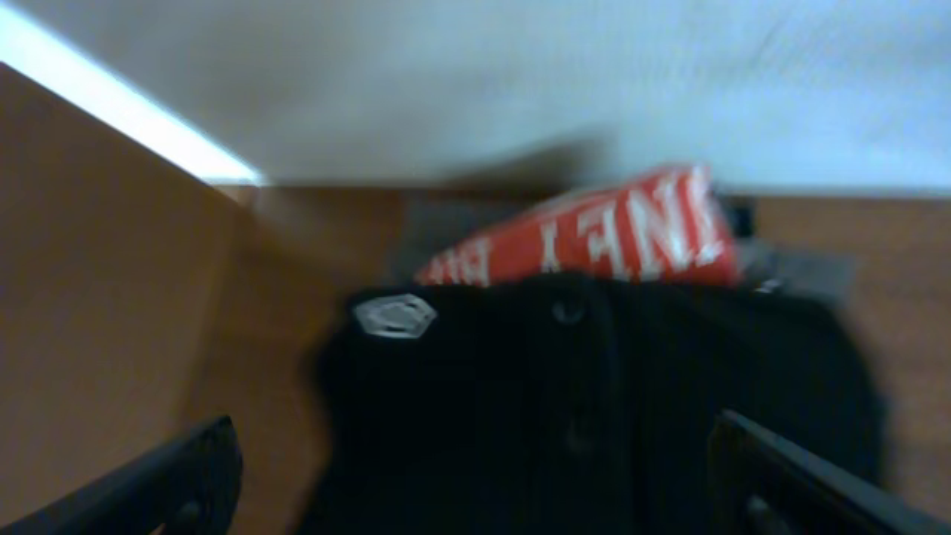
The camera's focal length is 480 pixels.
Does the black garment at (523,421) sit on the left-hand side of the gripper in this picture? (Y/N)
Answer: N
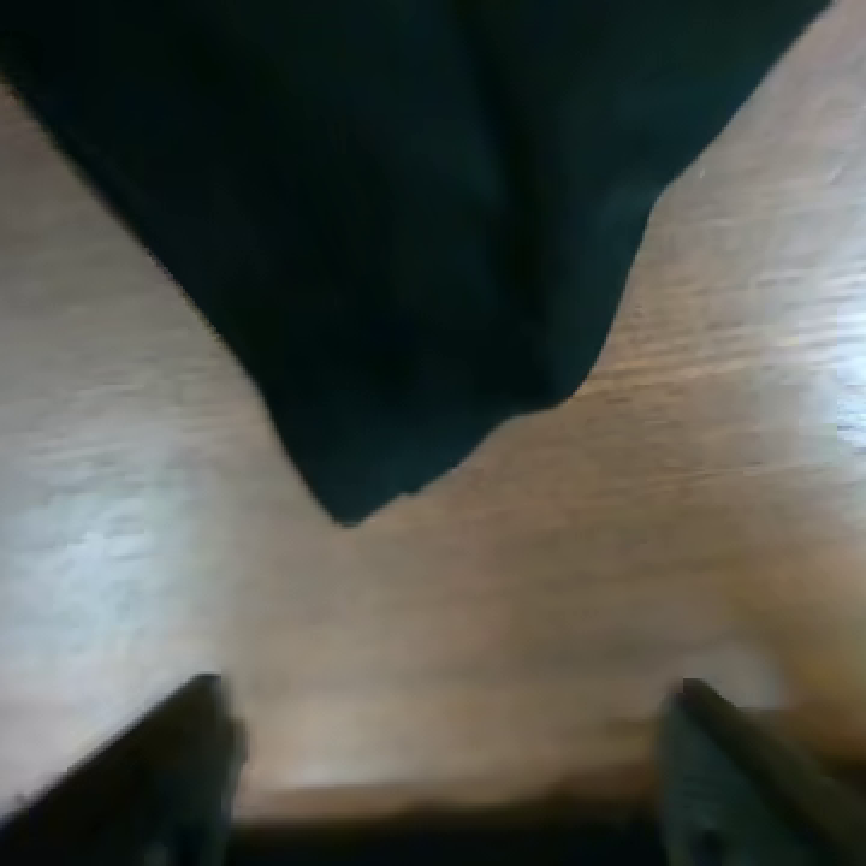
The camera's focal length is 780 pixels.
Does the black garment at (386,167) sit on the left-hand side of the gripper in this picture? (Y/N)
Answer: Y
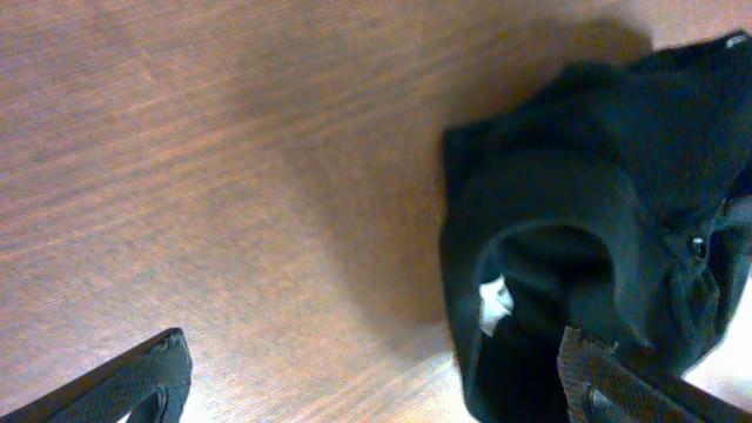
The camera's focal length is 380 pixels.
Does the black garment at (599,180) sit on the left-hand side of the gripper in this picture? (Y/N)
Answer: N
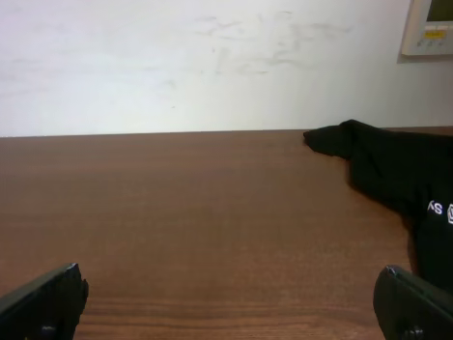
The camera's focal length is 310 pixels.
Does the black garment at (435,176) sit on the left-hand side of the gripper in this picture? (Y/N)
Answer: N
